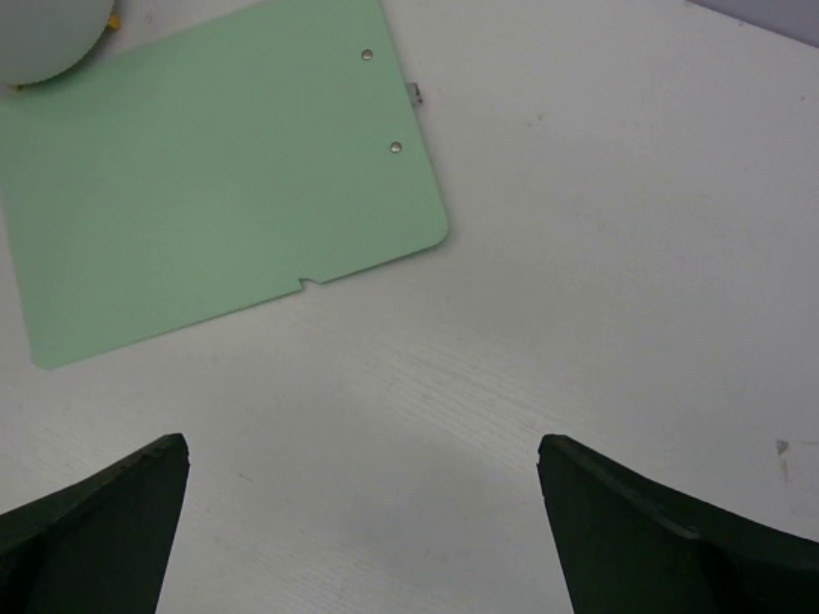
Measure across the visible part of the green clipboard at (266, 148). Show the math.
Real span ≈ 31.0 cm
Opposite edges: (8, 231), (413, 102)
Span in pixels = √((413 - 8)² + (231 - 102)²) = 425 px
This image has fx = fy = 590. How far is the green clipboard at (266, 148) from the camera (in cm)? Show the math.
Distance from the camera = focal length · real span / span in pixels = 590 · 31.0 / 425 = 43.0 cm
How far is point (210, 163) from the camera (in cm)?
42.3
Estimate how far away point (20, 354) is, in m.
0.423
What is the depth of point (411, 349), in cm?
39.0
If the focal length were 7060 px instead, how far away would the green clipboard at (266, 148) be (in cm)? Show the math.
Distance from the camera = focal length · real span / span in pixels = 7060 · 31.0 / 425 = 515.0 cm
